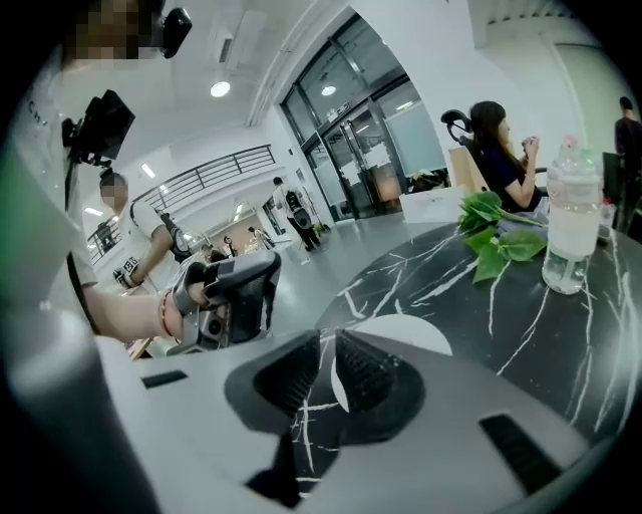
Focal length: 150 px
**Question:** What depth does the camera see the spot at pixel (339, 143) at? (Unit: cm)
**Answer:** 327

**Question:** Judge whether the spot at pixel (440, 192) lies more than 300 cm away from the camera. (yes/no)
**Answer:** No.

**Question:** Estimate the true distance between the spot at pixel (411, 241) and the plate at (421, 336). (Unit: cm)
**Answer:** 33

